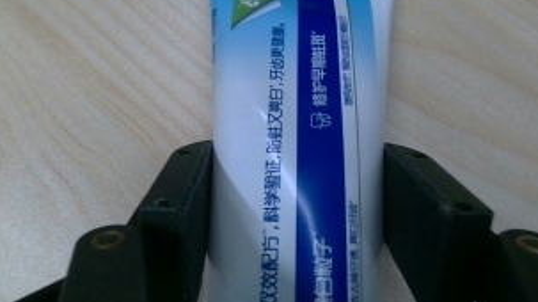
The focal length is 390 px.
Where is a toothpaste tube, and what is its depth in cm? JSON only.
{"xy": [299, 23], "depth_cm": 10.8}
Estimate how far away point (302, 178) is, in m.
0.080
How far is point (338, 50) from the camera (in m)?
0.106
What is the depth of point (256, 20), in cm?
11.0
